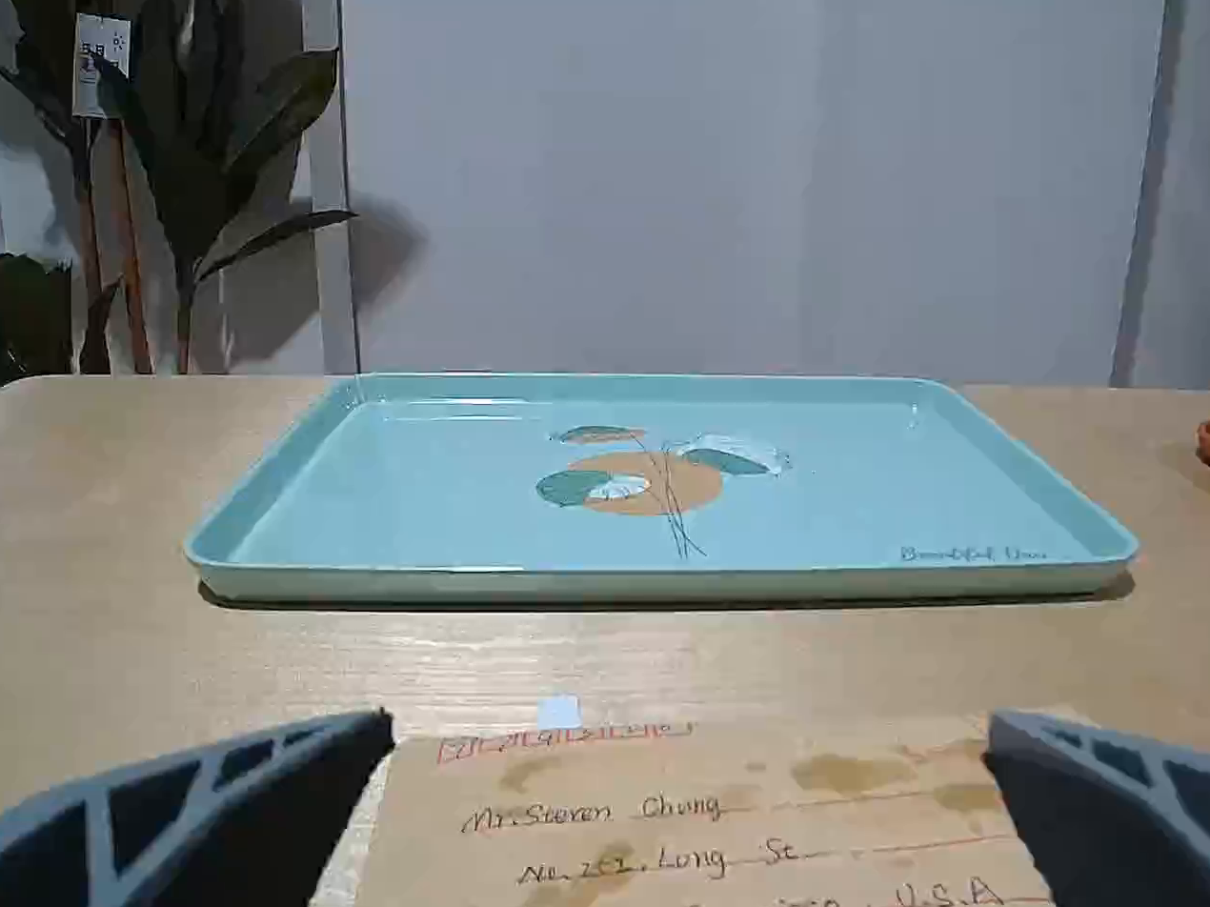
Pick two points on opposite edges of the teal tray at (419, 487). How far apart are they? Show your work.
Actual size: about 34.4 cm
Opposite edges: (234, 488), (1074, 488)
Size in the image = 1074 - 234 = 840 px
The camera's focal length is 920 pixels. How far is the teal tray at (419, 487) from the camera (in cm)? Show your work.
Distance from the camera = focal length * actual size / size in the image = 920 * 34.4 / 840 = 37.7 cm
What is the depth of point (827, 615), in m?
0.31
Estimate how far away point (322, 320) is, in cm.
140.2
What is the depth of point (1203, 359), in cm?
178.9
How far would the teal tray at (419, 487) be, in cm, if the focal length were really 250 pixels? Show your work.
Distance from the camera = focal length * actual size / size in the image = 250 * 34.4 / 840 = 10.2 cm
